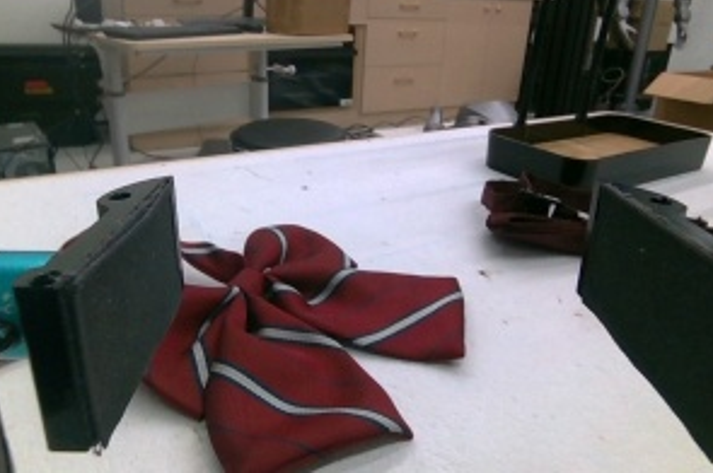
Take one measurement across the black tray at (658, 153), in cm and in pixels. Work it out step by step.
Real size ≈ 20.0 cm
Edge pixels: (486, 160), (708, 140)
Size in the image = √((708 - 486)² + (160 - 140)²) = 223 px
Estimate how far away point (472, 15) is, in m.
3.170
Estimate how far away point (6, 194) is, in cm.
35.3
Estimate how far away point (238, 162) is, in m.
0.435
